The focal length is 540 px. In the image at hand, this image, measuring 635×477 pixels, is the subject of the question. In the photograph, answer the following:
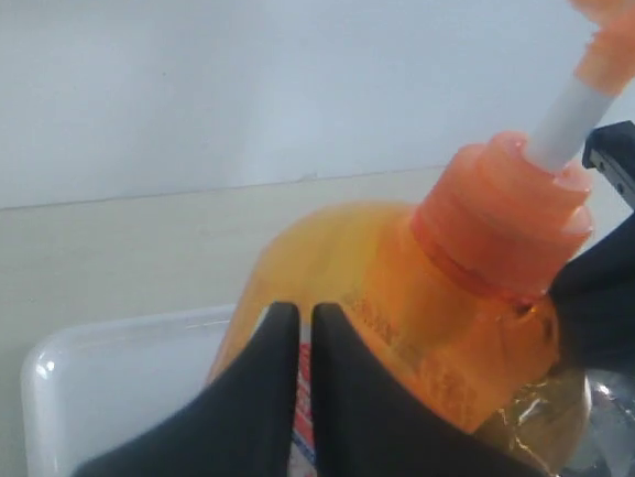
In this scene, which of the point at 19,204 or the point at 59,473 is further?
the point at 19,204

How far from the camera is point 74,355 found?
32.9cm

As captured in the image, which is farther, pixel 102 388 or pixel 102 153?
pixel 102 153

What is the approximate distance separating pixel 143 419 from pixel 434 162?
0.441m

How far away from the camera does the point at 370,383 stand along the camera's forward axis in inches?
3.13

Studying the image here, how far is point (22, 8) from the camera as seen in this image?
30.4 cm

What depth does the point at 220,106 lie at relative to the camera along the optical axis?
0.421 metres

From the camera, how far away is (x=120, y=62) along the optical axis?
14.07 inches

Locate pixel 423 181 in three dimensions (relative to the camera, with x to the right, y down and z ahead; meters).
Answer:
(0.121, -0.066, 0.618)

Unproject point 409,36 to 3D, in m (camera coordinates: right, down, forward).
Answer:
(0.081, -0.177, 0.471)

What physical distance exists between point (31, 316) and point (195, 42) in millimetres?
210

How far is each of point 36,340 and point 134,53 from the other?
0.192m

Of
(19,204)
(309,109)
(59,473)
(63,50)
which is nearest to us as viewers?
(59,473)

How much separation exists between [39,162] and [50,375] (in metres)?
0.152

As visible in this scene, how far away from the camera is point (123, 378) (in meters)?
0.328

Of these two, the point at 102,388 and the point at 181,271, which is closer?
the point at 102,388

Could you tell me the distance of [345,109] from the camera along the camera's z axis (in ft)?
1.622

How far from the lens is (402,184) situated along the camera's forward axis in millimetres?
598

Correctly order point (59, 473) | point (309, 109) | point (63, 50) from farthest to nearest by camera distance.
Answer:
1. point (309, 109)
2. point (63, 50)
3. point (59, 473)

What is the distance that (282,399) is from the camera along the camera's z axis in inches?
3.09

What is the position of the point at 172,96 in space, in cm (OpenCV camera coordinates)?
(-10.7, -10.5, 39.5)

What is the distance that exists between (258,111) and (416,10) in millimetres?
159

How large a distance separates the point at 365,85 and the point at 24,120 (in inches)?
10.90
